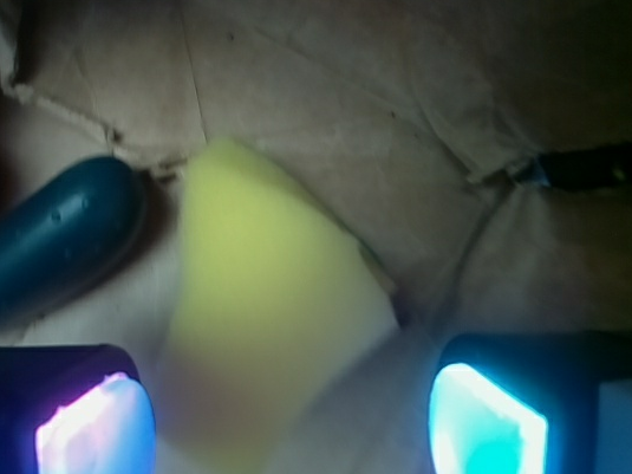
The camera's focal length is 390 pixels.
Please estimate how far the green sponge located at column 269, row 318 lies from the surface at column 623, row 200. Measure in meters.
0.071 m
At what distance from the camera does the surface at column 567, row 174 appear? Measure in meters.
0.085 m
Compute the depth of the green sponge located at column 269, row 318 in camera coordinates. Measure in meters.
0.069 m
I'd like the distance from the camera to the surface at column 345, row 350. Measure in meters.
0.069 m
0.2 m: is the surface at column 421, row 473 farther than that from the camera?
No
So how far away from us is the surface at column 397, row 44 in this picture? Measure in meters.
0.103 m
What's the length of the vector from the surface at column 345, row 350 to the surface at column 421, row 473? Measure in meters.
0.057 m
